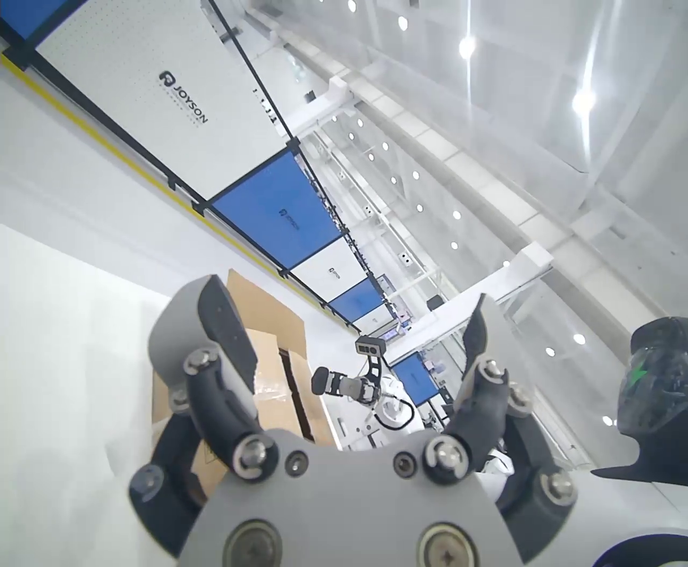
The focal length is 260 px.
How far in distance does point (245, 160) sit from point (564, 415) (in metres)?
7.683

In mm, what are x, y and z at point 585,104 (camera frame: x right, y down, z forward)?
(3502, -2684, 3457)

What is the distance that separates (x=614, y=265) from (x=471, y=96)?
4.138m

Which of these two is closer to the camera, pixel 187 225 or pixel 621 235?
pixel 187 225

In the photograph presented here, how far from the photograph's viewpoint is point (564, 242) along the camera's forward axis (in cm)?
462.7

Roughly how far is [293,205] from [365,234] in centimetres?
480.8

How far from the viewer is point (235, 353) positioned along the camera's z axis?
0.095m

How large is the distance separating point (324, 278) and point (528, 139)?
4470 mm

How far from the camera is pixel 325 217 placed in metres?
3.273

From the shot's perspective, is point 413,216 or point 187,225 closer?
point 187,225

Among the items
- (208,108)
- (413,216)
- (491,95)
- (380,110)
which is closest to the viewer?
(208,108)

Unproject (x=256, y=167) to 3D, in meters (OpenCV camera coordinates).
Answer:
(-0.891, -1.111, 2.411)

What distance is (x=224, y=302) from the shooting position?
0.106m

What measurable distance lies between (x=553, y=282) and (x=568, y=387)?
273.5 centimetres

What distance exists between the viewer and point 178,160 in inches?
81.36

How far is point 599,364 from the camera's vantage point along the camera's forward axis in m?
4.855

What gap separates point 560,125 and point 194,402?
19.109ft

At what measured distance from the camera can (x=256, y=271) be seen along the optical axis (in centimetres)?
289.9

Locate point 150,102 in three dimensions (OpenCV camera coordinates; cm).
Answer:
(-142.2, -129.1, 171.2)

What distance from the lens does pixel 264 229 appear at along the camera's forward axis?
2.975 meters

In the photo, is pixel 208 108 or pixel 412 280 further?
pixel 412 280

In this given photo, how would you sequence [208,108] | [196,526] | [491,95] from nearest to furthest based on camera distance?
[196,526]
[208,108]
[491,95]

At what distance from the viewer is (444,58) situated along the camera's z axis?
4872 mm
